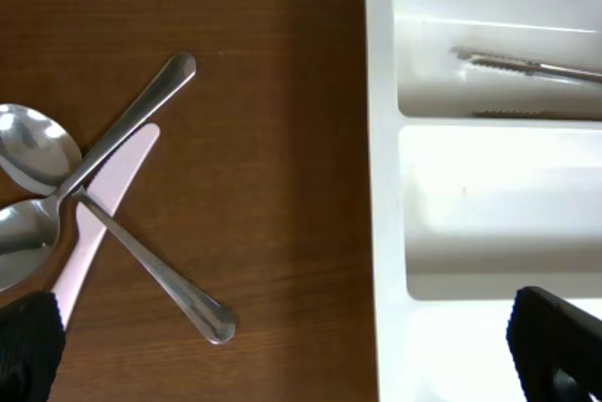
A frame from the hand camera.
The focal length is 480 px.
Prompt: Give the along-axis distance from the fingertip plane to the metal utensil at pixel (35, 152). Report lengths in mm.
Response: approx. 181 mm

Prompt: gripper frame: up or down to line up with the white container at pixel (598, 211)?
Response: down

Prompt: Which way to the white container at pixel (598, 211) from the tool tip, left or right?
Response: right

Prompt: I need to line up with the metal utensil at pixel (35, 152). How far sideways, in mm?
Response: left: 151 mm

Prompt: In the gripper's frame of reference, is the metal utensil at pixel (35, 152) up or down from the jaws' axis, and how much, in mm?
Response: down: 55 mm

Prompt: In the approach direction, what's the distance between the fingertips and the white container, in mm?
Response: approx. 203 mm

